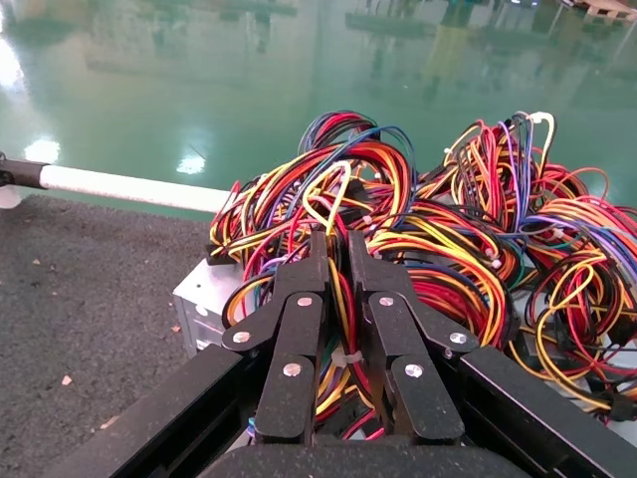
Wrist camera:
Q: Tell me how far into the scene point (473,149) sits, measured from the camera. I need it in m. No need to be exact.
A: 0.33 m
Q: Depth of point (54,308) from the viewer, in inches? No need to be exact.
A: 17 in
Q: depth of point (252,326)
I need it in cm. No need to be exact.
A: 11 cm
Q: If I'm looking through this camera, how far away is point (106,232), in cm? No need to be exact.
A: 50 cm
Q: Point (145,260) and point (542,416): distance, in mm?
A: 467 mm
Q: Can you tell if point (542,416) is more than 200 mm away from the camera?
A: no
